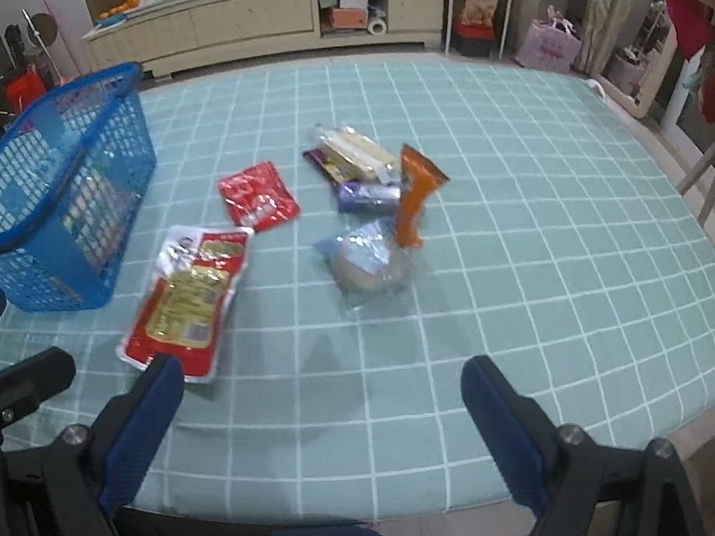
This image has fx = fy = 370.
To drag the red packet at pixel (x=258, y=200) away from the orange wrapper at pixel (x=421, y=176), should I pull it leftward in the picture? Yes.
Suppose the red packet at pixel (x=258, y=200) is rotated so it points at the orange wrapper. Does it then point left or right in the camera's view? Right.
